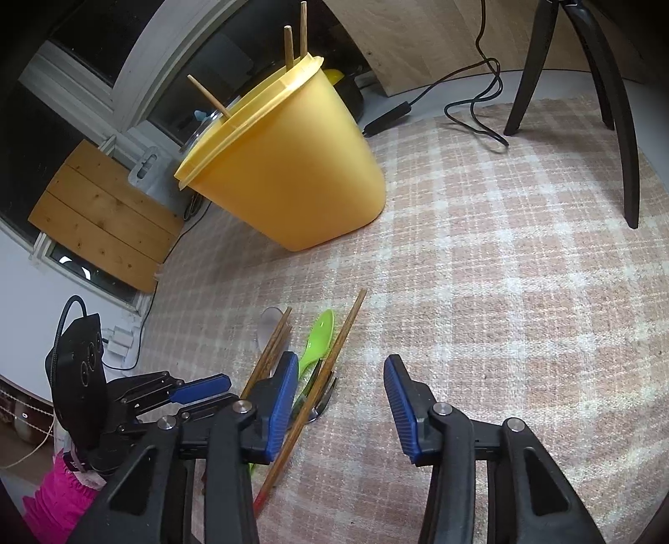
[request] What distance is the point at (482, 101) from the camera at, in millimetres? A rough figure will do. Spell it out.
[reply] two hundred ten millimetres
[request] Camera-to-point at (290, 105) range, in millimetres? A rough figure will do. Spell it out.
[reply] one hundred twenty millimetres
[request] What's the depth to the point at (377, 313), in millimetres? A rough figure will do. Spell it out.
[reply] one hundred eighty-two millimetres
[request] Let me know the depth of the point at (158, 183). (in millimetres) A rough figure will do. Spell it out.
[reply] five hundred sixty-five millimetres
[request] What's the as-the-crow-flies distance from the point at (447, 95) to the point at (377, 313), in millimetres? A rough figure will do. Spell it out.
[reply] three hundred fifteen millimetres
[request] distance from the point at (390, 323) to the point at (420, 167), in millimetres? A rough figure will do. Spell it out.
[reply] one hundred fifty-six millimetres
